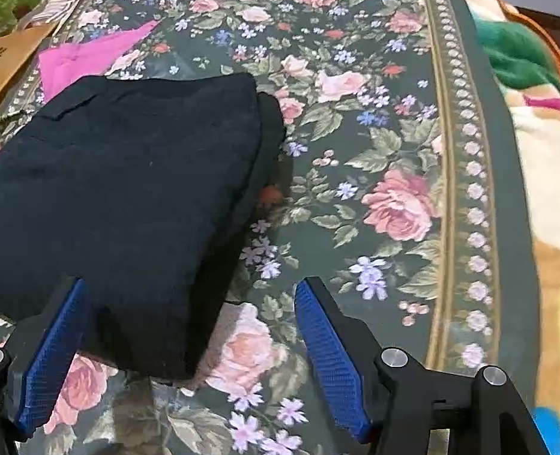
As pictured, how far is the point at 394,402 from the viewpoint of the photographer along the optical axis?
70mm

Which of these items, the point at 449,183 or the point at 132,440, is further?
the point at 449,183

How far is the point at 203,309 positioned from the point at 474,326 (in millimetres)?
133

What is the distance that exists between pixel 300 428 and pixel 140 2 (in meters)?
0.721

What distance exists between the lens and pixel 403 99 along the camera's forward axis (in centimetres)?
29.3

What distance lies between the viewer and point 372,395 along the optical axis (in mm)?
75

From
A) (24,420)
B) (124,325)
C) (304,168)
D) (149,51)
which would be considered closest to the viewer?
(24,420)

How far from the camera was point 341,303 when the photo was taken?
18.4cm

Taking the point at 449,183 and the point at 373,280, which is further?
the point at 449,183

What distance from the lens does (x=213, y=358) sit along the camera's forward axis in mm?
150

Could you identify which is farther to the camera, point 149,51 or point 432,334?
point 149,51

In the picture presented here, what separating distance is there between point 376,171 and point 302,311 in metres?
0.159

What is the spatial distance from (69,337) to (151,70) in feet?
1.163

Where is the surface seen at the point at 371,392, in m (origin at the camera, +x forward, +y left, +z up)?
(0.076, -0.022, -0.037)

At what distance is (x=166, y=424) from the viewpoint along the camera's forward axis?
0.407ft

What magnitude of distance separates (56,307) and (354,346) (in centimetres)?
8.0

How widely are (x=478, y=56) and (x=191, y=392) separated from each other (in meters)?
0.374

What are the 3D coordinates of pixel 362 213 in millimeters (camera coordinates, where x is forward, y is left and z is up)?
(230, -52, 8)

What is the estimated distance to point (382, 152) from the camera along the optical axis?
0.261 m

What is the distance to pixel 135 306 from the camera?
0.127 m

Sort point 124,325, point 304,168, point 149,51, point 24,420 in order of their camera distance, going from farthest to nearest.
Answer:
point 149,51 → point 304,168 → point 124,325 → point 24,420

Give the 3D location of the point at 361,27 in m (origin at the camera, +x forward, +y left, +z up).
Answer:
(0.400, -0.112, 0.235)

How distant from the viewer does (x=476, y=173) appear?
8.83 inches
